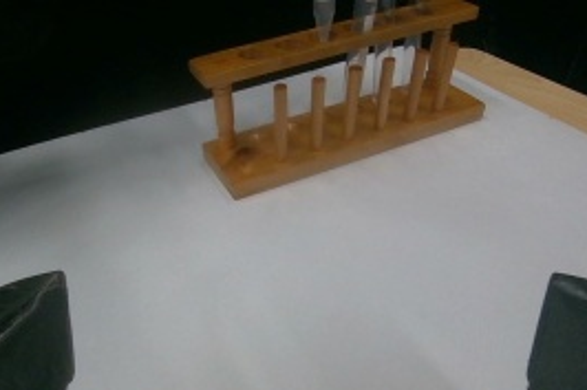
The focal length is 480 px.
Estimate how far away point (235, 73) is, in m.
0.333
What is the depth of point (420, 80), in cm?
37.6
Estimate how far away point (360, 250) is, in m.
0.315
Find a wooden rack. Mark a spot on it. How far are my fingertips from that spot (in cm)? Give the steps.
Where the fingertips would meet: pixel (288, 301), depth ~ 11.2 cm
Wooden rack: pixel (279, 153), depth ~ 36.6 cm
Forward = object depth - fingertip depth = 36.6 - 11.2 = 25.4 cm
Right of the fingertips ~ 1.3 cm
Down from the fingertips ~ -9.4 cm
Distance = sqrt(forward**2 + right**2 + down**2) = sqrt(25.4**2 + 1.3**2 + (-9.4)**2) = 27.1 cm
